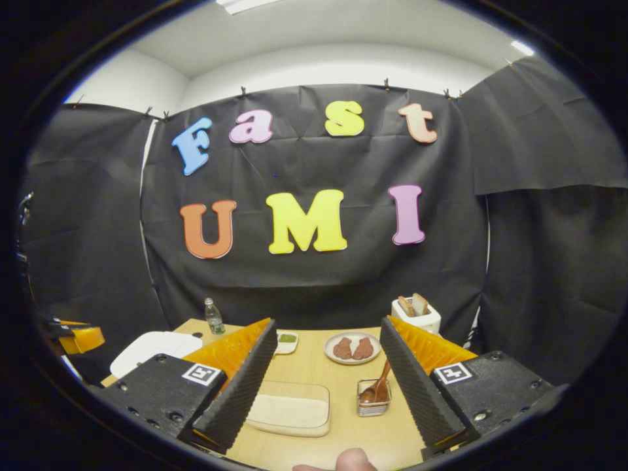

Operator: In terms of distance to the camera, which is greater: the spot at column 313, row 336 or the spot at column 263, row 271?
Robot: The spot at column 263, row 271
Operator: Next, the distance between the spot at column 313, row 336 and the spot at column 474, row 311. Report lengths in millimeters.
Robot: Approximately 906mm
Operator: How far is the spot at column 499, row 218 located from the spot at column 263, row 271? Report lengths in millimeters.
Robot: Approximately 1215mm
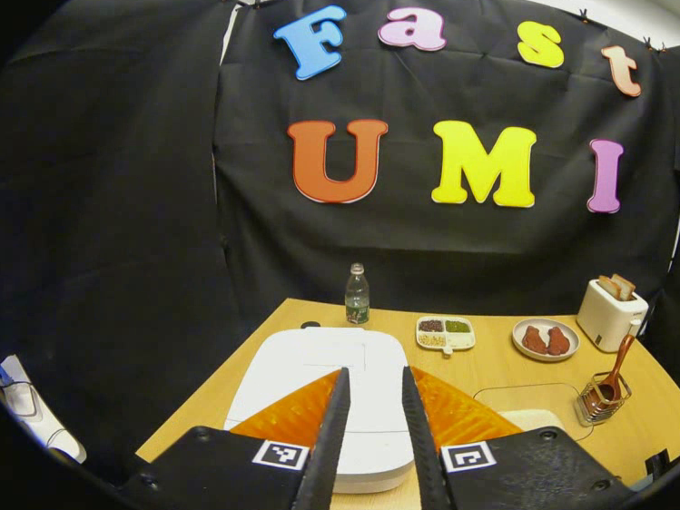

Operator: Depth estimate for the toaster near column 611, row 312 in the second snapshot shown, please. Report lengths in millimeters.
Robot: Approximately 427mm
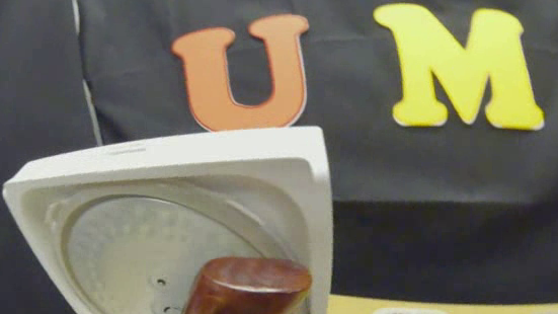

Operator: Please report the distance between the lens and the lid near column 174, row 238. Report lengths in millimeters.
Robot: Approximately 177mm
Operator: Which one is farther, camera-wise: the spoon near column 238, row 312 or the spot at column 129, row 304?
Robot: The spot at column 129, row 304
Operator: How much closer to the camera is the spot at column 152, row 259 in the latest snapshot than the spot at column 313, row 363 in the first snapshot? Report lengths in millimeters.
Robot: 387mm
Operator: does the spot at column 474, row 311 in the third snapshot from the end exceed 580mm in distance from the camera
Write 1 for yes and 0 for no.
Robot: 1
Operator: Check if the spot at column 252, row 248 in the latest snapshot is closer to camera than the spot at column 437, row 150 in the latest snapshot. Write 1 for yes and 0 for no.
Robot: 1
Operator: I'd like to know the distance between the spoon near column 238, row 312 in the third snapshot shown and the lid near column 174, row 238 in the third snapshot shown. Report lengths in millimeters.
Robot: Approximately 115mm
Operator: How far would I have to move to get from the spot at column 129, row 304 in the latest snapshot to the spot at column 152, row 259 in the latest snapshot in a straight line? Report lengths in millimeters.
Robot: Approximately 61mm
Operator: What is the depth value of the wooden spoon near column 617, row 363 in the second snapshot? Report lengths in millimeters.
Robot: Approximately 264mm
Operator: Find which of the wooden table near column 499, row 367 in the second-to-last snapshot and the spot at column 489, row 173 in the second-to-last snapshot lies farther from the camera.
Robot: The spot at column 489, row 173 in the second-to-last snapshot
